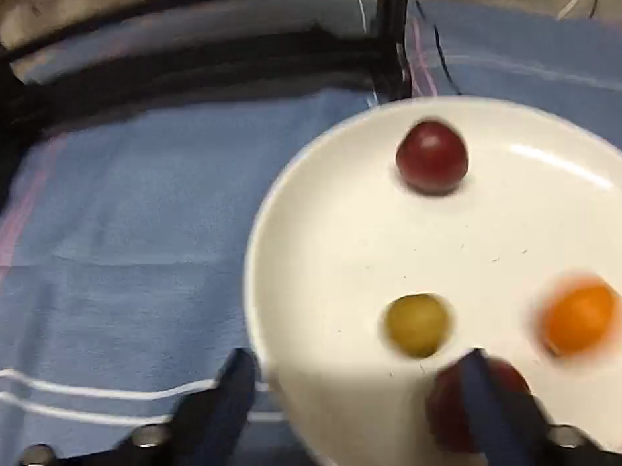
Is the dark red plum farther from the camera than the white plate at (562,231)? Answer farther if so, closer if not.
=> Closer
Toward which side of the frame must the white plate at (562,231) be moved to get to the dark red plum? Say left or right.
=> Left
Compared with the small yellow fruit at (417,325), is the dark red plum down or up in the picture?
=> Down
